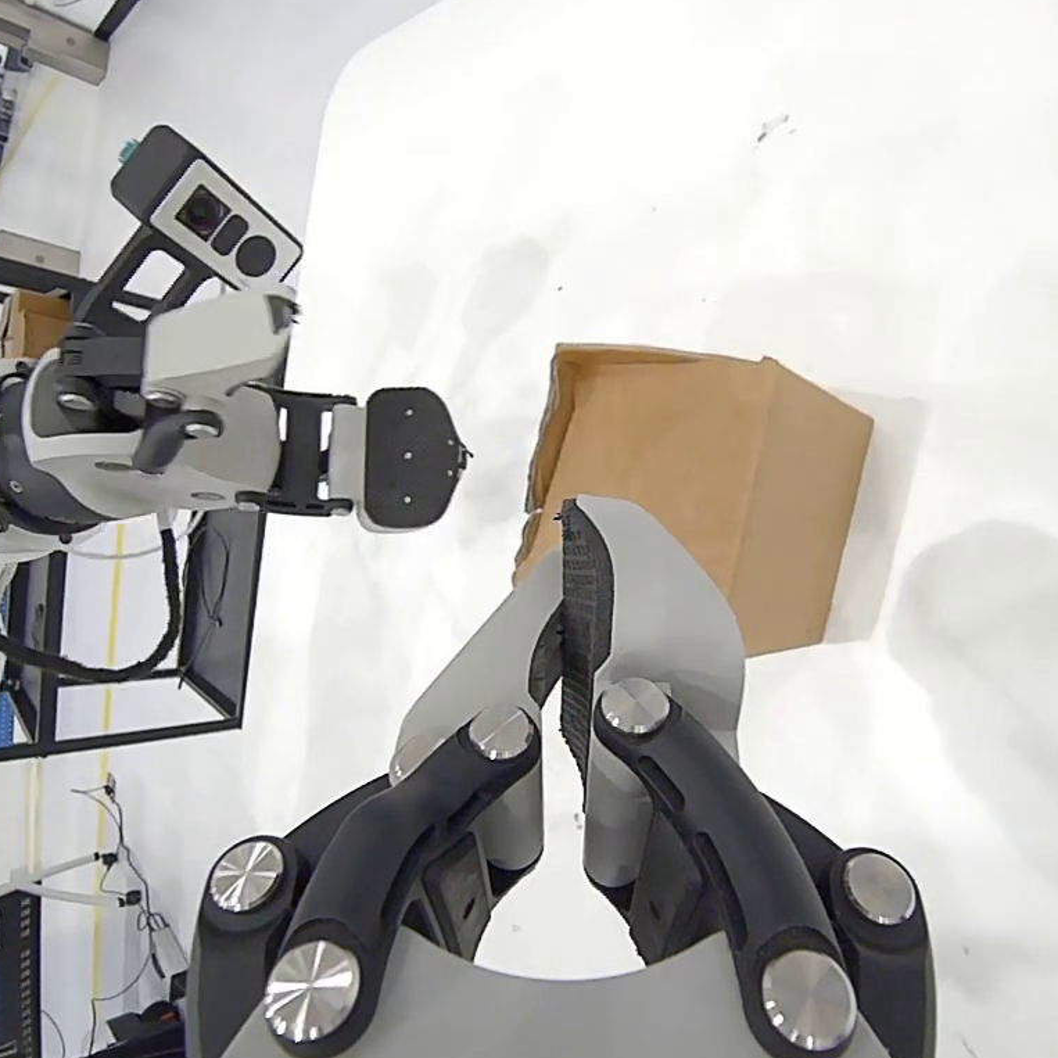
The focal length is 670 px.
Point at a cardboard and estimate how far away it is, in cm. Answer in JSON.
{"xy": [735, 452], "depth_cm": 18.2}
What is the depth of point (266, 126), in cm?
200.6
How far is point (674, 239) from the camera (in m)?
0.286
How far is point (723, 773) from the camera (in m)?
0.077
